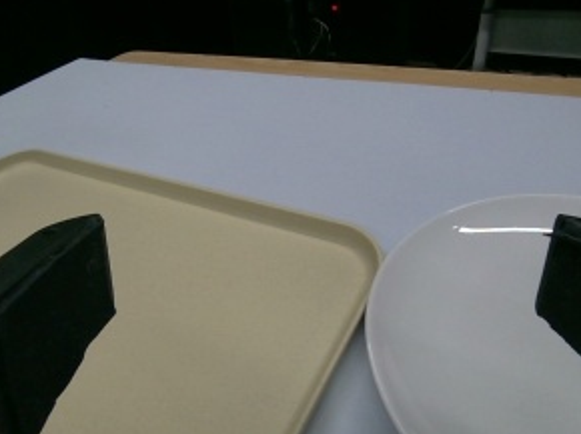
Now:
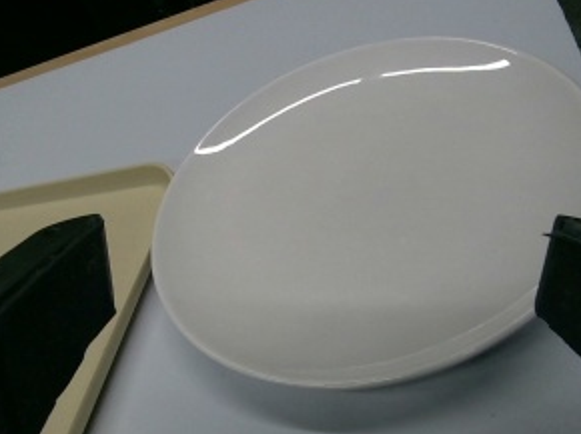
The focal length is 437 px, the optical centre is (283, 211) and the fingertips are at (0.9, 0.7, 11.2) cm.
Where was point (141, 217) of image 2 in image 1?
[326, 271]
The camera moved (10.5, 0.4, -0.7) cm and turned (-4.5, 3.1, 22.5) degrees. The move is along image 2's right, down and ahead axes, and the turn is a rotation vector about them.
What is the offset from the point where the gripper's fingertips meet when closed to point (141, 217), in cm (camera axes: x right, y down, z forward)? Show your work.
Same point in image 1: (326, 271)
Lens distortion: small
With the camera's turn undone = (326, 271) rotated by (4.5, -3.1, -22.5) degrees = (315, 221)
Parallax in x = 315 - 141 = 174 px
Pixels from centre = 315 - 283 = 32 px
Depth = (focal length · move right - pixels from centre · move ahead) / parallax = (437 · 10.5 - 32 · (-0.7)) / 174 = (4588.5 - (-22.4)) / 174 = 4610.9 / 174 = 26.5 cm
Right of the camera = (x - centre x) · depth / focal length = (141 - 283) · 26.5 / 437 = -8.6 cm
Down from the camera = (y - centre y) · depth / focal length = (217 - 211) · 26.5 / 437 = 0.4 cm
From the fingertips = (right, down, depth) - fingertips = (-8.6, 0.4, 26.5) - (0.9, 0.7, 11.2) = (-9.5, -0.3, 15.3) cm
If I closed now, would that point be between the fingertips? no
